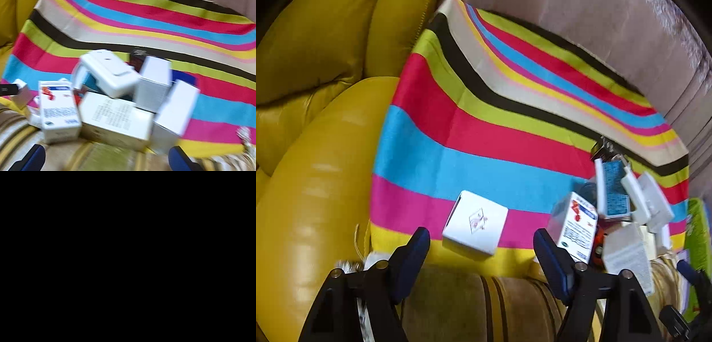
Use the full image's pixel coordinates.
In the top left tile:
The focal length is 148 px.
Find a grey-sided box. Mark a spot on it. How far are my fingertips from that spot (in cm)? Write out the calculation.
Where the fingertips would meet: pixel (108, 143), depth ≈ 12.9 cm
Grey-sided box: pixel (155, 82), depth ≈ 15.7 cm
Forward = object depth − fingertip depth = 15.7 − 12.9 = 2.8 cm
Right of the fingertips ≈ 5.3 cm
Down from the fingertips ≈ -5.8 cm
Straight-line distance = √(forward² + right² + down²) = √(2.8² + 5.3² + (-5.8)²) = 8.3 cm
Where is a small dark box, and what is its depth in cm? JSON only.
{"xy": [137, 58], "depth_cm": 28.4}
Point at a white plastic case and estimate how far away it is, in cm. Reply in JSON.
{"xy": [109, 72], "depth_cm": 19.6}
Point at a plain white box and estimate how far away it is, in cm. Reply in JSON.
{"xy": [174, 109], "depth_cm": 16.1}
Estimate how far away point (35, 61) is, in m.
0.354
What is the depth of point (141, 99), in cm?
17.6
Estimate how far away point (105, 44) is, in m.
0.404
